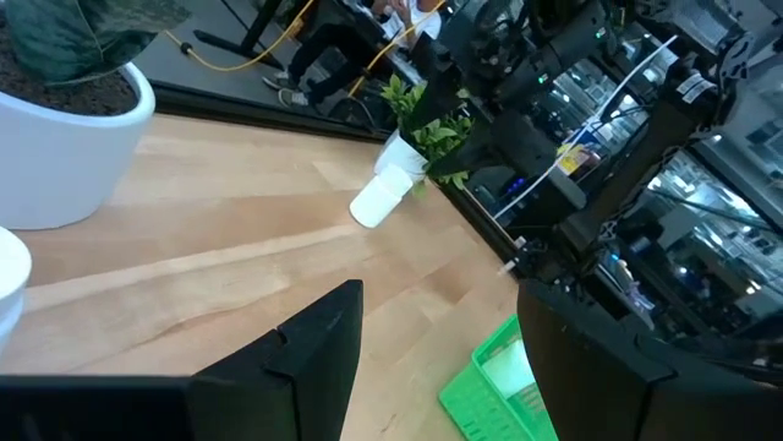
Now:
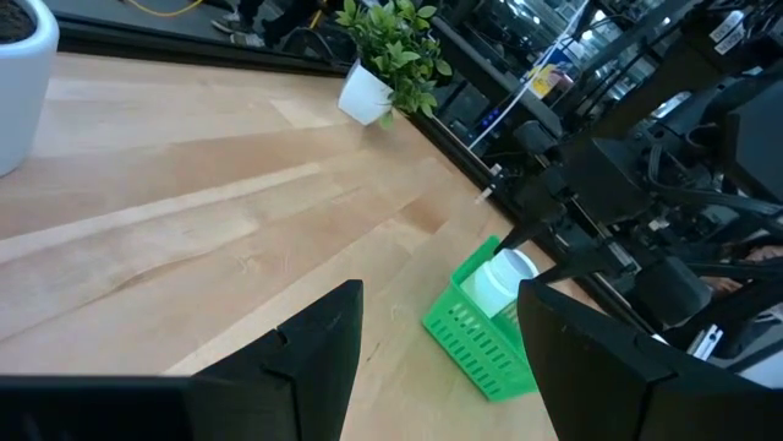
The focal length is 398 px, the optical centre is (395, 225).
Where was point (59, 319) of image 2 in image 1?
[107, 360]
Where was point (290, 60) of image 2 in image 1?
[335, 126]
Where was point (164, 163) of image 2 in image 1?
[215, 217]
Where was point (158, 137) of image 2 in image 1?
[212, 192]
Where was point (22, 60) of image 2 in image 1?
[121, 130]
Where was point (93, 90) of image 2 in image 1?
[164, 145]
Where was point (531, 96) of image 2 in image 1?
[559, 172]
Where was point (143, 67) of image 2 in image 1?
[207, 127]
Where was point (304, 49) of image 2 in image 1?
[347, 116]
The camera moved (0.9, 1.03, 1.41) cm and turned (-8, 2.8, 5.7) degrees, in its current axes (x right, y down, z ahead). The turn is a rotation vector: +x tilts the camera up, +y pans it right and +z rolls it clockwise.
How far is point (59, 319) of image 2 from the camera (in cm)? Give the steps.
Match in image 1: (107, 360)
Lens distortion: small
Corrected for the turn = (107, 360) rotated by (8, -2.8, -5.7) degrees = (102, 332)
Parallax in x = 102 - 59 = 43 px
Pixels from centre = 102 - 395 = -293 px
Depth = (focal length * move right - pixels from centre * move ahead) / parallax = (398 * 0.9 - (-293) * 1.41) / 43 = (358.2 - (-413.13)) / 43 = 771.33 / 43 = 17.9 cm
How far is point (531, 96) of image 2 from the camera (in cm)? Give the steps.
Match in image 1: (559, 172)
Lens distortion: small
Corrected for the turn = (559, 172) rotated by (8, -2.8, -5.7) degrees = (533, 100)
Parallax in y = 100 - 96 = 4 px, too small to triangulate
Estimated depth: about 106.7 cm
